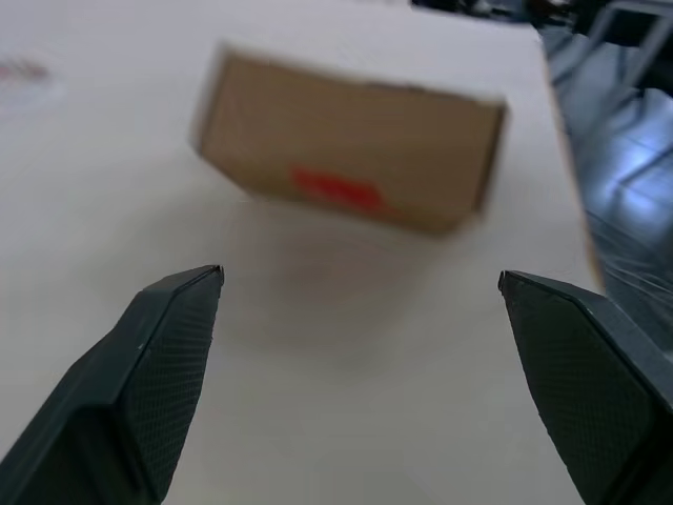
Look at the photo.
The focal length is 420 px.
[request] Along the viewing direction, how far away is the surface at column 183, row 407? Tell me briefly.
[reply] Estimated at 7.7 cm.
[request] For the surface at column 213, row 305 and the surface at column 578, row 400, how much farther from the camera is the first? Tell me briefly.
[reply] Approximately 2.8 cm.
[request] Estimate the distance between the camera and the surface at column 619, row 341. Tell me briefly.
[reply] Looks like 6.5 cm.
